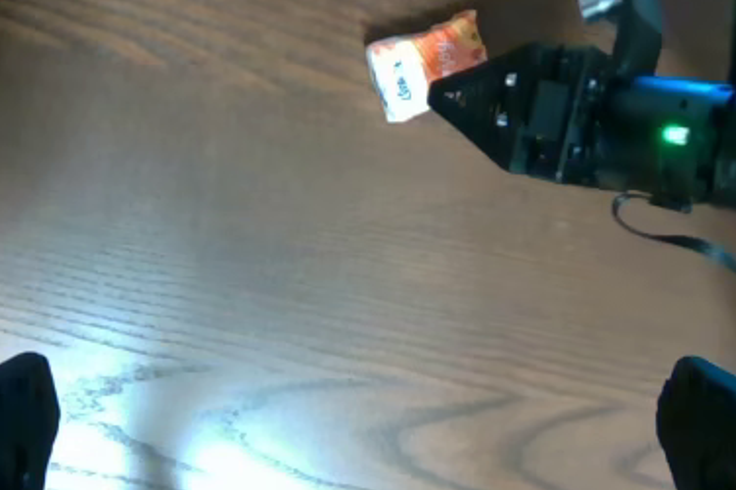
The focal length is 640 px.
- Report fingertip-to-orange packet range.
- 32 cm
